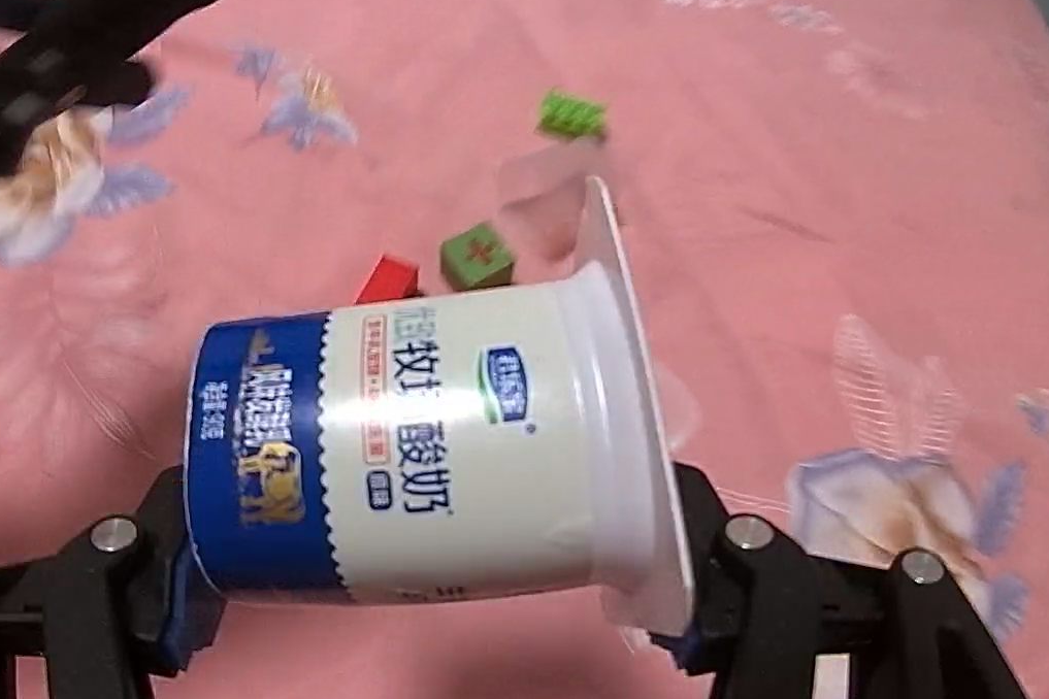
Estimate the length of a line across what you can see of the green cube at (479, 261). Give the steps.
Real span: about 3.6 cm
Edge pixels: (445, 278), (508, 247)
Span in the image = sqrt((508 - 445)^2 + (278 - 247)^2) = 70 px
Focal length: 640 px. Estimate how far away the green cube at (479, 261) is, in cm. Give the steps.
Distance = focal length * real span / span in the image = 640 * 3.6 / 70 = 32.9 cm
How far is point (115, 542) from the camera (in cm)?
7.1
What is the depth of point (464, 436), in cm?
7.2
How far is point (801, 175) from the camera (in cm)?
39.7
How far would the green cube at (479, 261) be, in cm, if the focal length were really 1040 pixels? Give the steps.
Distance = focal length * real span / span in the image = 1040 * 3.6 / 70 = 53.5 cm
